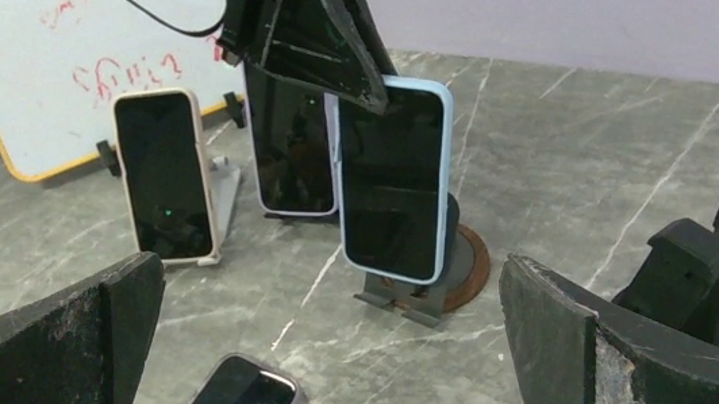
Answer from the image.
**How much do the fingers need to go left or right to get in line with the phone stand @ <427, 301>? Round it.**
6 cm right

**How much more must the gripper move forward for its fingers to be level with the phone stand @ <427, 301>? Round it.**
14 cm

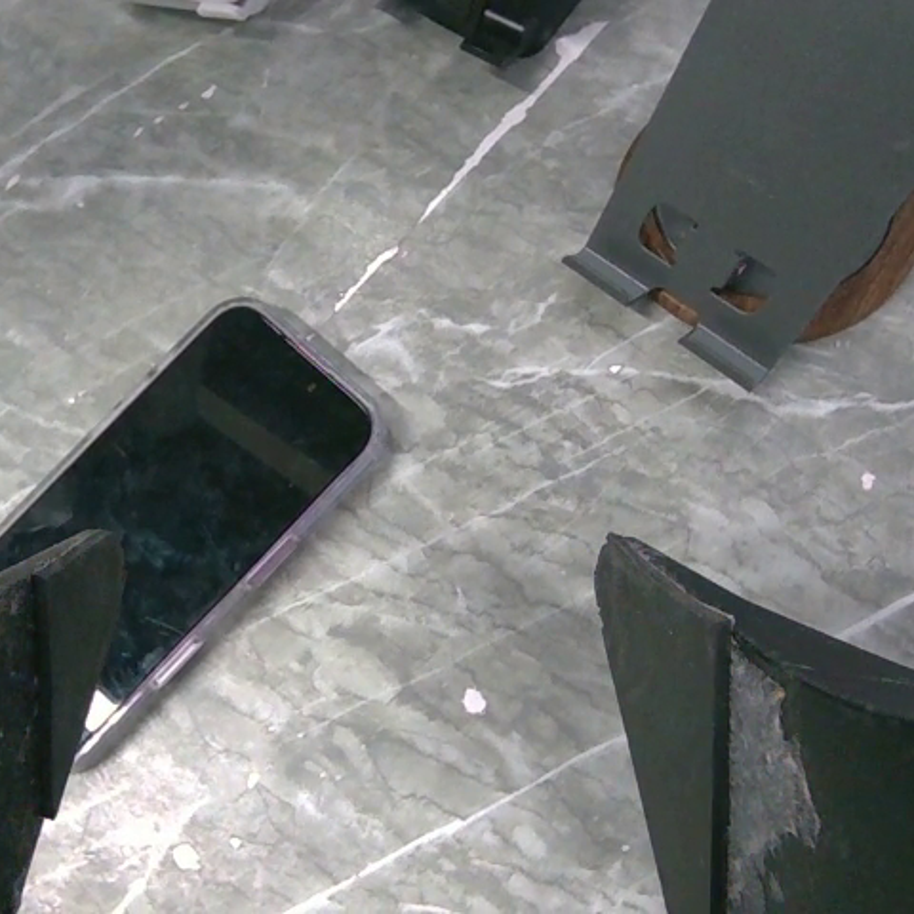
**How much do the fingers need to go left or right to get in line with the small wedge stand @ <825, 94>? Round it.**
11 cm right

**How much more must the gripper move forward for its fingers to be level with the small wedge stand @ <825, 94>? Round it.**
12 cm

